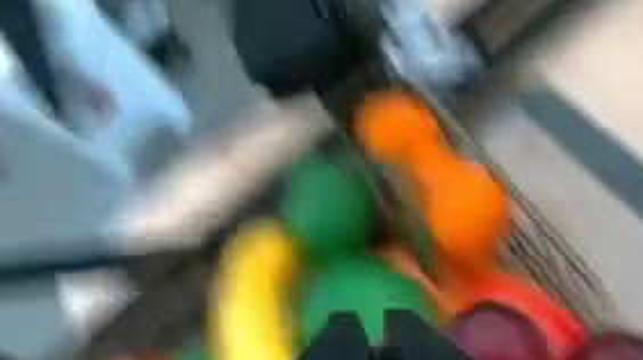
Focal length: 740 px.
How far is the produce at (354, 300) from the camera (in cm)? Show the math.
True size ≈ 5.8 cm
Endpoints: (301, 302), (429, 298)
Apparent size = √((429 - 301)² + (302 - 298)²) = 128 px
Depth = focal length · true size / apparent size = 740 · 5.8 / 128 = 33.5 cm
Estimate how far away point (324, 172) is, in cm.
41.1
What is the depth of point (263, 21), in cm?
46.1
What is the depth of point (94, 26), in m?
2.099
